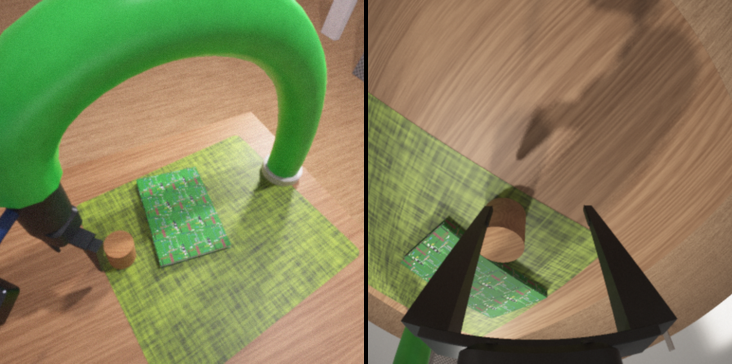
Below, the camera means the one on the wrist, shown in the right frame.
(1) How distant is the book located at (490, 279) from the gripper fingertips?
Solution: 18.3 cm
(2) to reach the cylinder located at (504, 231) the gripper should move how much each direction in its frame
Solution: 3.1 cm left, then 3.4 cm down, then 1.1 cm forward
